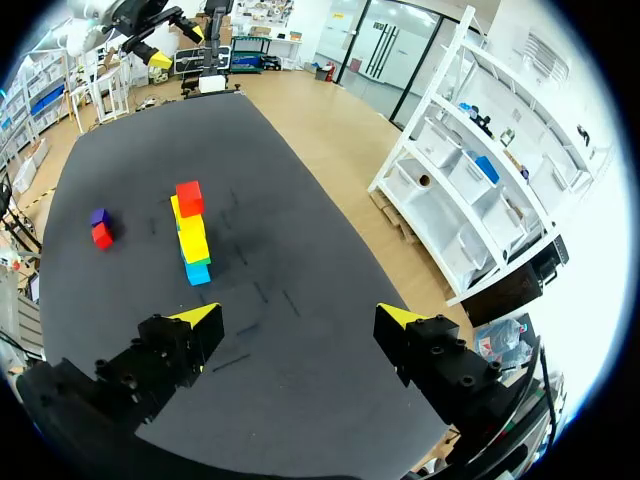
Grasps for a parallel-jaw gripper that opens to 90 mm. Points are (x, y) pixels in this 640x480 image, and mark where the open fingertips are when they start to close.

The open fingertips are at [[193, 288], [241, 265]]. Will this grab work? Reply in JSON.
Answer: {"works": false, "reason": "misses"}

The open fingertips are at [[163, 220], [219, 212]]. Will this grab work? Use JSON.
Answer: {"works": true}

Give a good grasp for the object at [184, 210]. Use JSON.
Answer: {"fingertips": [[172, 223], [210, 215]]}

